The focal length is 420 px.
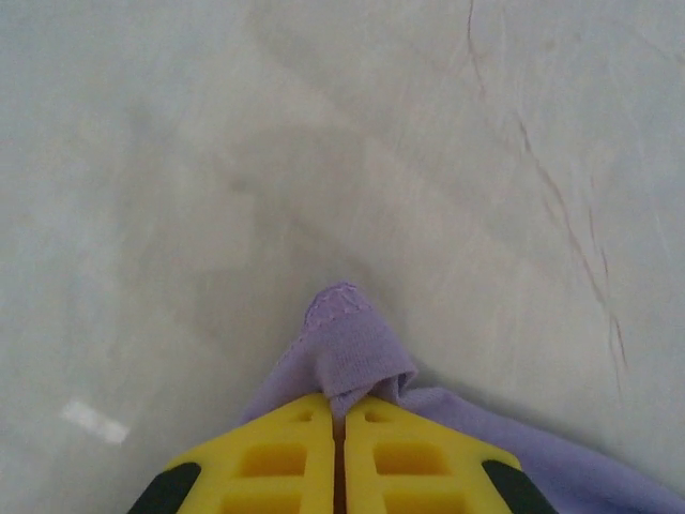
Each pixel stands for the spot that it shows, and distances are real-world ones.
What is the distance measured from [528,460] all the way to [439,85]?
97 millimetres

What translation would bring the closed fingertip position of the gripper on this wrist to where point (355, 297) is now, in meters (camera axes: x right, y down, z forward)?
(0.004, -0.026, 0.005)

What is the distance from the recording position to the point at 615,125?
9.9 centimetres

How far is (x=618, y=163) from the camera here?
10.1cm

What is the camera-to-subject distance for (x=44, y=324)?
9.7cm

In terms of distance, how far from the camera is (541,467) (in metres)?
0.110

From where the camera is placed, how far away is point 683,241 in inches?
4.20

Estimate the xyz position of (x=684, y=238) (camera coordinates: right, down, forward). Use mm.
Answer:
(89, -5, 107)

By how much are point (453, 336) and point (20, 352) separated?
10.4cm

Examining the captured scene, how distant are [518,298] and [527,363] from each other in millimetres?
18

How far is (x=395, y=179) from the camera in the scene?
9.8cm

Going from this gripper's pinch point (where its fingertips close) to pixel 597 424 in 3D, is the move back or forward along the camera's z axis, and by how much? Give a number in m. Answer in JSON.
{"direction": "forward", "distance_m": 0.022}

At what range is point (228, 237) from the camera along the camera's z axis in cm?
9.7

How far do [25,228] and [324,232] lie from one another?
0.067 m

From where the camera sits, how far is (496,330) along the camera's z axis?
0.351 ft

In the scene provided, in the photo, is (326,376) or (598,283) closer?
(326,376)

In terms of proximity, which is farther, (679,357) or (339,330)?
(679,357)

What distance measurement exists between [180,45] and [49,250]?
5.4 centimetres

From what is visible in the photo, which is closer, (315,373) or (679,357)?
(315,373)

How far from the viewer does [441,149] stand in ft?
0.319

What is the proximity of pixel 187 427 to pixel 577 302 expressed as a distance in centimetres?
10.4

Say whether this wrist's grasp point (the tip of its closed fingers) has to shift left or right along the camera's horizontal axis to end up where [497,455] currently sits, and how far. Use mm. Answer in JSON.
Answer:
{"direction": "right", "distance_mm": 24}

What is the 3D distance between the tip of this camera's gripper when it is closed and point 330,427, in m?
0.020

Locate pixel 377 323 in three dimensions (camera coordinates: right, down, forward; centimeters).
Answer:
(0.9, 1.5, 9.4)

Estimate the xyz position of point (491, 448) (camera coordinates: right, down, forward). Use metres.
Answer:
(0.025, 0.030, 0.066)
